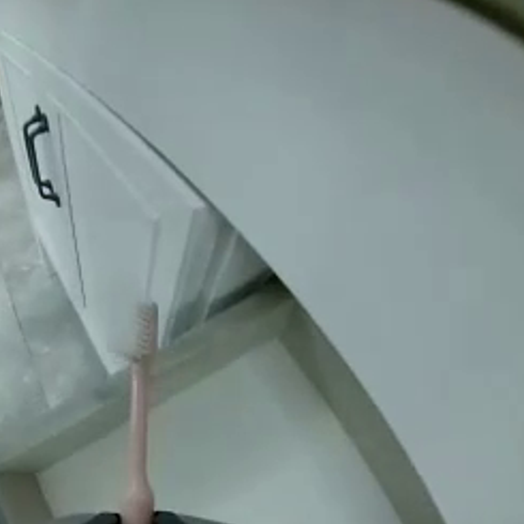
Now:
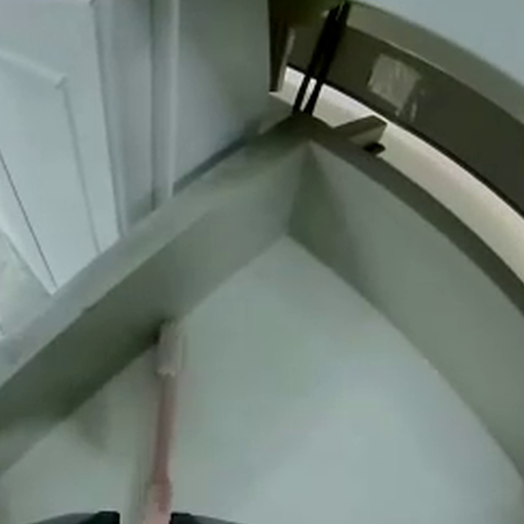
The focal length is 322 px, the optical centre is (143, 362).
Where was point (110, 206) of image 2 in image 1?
[166, 304]
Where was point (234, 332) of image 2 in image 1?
[226, 397]
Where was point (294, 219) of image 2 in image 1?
[283, 332]
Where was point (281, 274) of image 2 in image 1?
[265, 364]
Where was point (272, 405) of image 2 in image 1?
[241, 448]
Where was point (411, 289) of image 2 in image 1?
[344, 394]
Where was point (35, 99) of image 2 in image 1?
[128, 208]
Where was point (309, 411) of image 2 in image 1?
[263, 457]
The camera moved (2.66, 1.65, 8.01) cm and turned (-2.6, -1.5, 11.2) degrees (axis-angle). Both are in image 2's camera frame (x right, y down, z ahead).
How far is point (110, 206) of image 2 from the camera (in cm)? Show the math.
Match in image 1: (166, 304)
Lens distortion: too large to triangulate
Estimated depth ≈ 13.3 cm
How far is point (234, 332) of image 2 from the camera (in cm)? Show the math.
Match in image 1: (226, 397)
Lens distortion: small
Without the rotation = (226, 397) rotated by (2.6, 1.5, -11.2) degrees = (239, 365)
Shift in y = 365 − 332 = 33 px
Pixels from centre = 365 − 362 = 3 px
Depth = (focal length × move down − pixels from centre × move ahead) ÷ shift = (322 × 1.65 − 3 × 8.01) ÷ 33 = (531.3 − 24.03) ÷ 33 = 507.27 ÷ 33 = 15.4 cm
